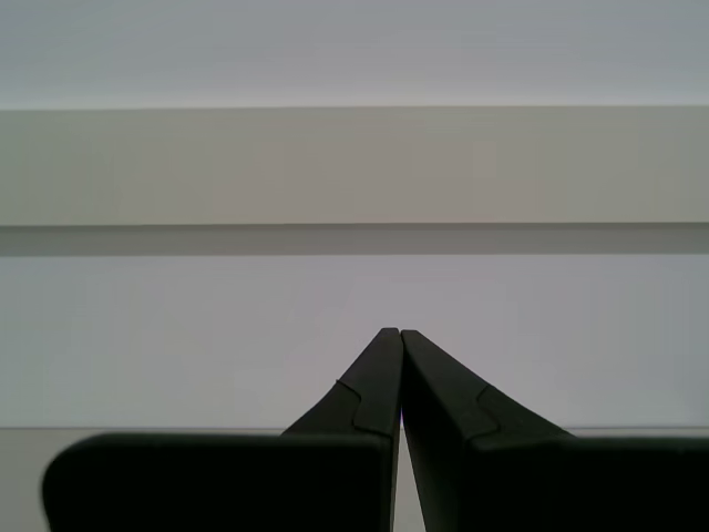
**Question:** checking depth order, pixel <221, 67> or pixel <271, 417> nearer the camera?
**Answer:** pixel <221, 67>

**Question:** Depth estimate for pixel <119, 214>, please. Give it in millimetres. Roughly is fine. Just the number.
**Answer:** 463

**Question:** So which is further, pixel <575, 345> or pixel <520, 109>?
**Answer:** pixel <575, 345>

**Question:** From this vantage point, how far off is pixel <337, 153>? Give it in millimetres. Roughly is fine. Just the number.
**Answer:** 444

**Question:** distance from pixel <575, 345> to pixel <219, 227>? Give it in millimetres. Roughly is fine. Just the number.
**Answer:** 463

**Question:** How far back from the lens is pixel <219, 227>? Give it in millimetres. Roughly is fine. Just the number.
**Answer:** 500

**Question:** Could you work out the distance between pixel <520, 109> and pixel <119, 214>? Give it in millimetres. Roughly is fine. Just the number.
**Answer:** 435

